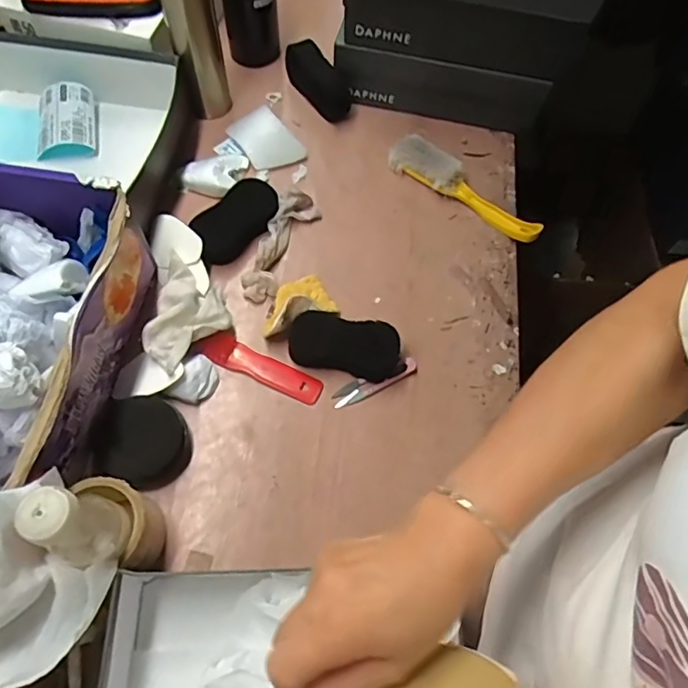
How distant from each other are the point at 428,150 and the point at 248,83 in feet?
1.036

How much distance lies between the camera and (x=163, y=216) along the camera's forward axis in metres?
0.696

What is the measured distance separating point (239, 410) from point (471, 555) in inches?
14.42

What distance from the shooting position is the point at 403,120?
0.812m

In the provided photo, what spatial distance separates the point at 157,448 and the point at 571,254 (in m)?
1.192

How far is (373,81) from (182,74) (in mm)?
258

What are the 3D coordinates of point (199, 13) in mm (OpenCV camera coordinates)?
(-175, -402, 676)

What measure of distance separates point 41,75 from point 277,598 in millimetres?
751

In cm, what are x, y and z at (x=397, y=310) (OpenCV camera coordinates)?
(6.6, -4.1, 67.9)

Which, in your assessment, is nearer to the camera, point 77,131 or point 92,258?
point 92,258

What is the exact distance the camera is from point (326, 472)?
0.596 metres

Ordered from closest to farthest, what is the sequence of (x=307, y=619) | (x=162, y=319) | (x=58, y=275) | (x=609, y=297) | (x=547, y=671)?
(x=307, y=619) → (x=547, y=671) → (x=58, y=275) → (x=162, y=319) → (x=609, y=297)

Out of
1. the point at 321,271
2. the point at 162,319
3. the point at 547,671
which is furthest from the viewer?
the point at 321,271

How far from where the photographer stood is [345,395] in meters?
0.635

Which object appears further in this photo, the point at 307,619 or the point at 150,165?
the point at 150,165

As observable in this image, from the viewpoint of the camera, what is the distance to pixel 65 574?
45.9 centimetres

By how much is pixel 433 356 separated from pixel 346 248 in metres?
0.186

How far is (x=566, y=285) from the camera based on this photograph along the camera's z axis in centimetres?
106.7

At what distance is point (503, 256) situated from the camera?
2.355 feet

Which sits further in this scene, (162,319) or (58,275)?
(162,319)

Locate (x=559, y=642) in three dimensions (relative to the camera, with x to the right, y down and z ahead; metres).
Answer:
(0.128, 0.177, 0.331)

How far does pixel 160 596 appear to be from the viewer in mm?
536

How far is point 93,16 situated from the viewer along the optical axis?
71.5 cm
